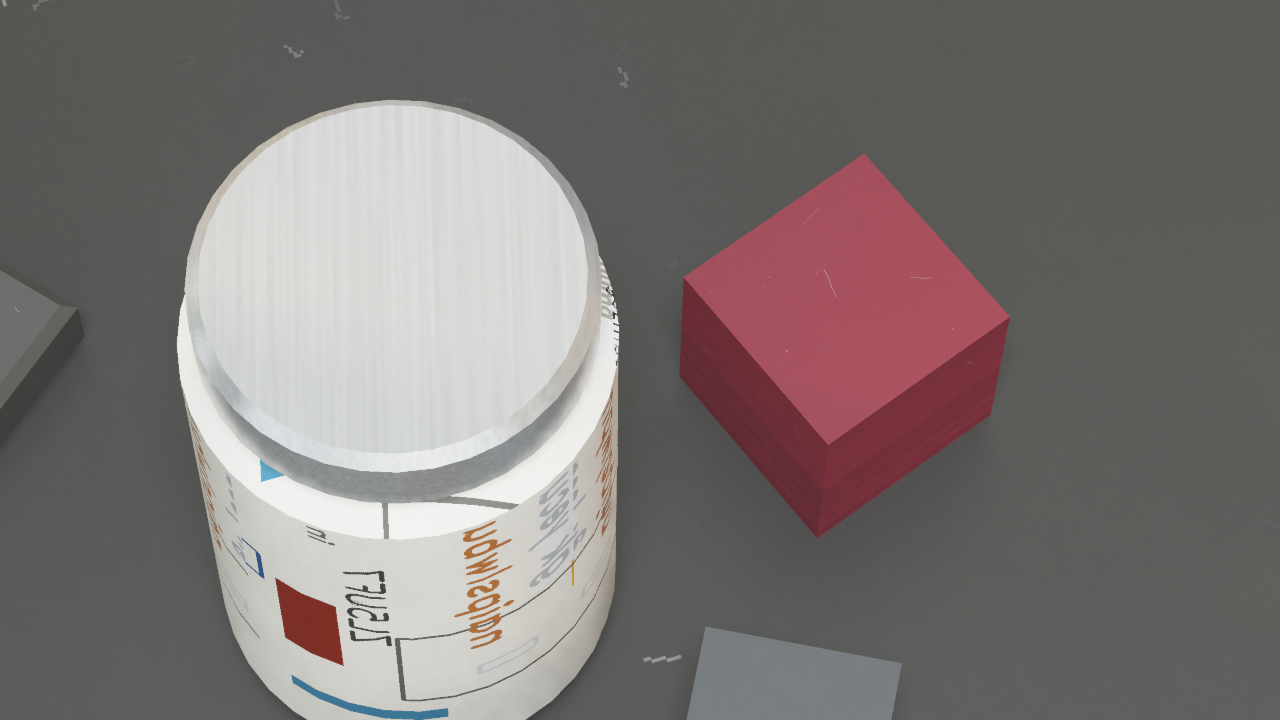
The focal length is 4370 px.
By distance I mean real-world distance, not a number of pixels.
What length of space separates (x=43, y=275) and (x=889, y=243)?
0.491ft

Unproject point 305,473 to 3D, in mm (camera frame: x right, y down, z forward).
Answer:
(-48, 16, 627)

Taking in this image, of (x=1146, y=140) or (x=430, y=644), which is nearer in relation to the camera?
(x=430, y=644)

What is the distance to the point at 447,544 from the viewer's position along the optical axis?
2.098 ft

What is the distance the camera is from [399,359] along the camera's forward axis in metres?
0.626

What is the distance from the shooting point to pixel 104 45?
0.777 meters

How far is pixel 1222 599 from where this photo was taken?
0.733 metres

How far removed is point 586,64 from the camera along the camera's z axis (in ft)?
2.548

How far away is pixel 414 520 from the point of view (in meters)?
0.635

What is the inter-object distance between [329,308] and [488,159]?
3.3 centimetres

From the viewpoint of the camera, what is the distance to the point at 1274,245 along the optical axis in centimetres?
76.3

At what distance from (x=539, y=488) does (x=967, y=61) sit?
6.80 inches

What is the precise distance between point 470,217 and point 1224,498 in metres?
0.169

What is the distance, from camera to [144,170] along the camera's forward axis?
767mm

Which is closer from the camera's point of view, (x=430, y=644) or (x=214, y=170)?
(x=430, y=644)

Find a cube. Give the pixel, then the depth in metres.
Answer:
(841, 344), 0.711 metres

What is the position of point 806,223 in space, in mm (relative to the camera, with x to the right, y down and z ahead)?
(27, -23, 721)

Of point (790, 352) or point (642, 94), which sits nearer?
point (790, 352)
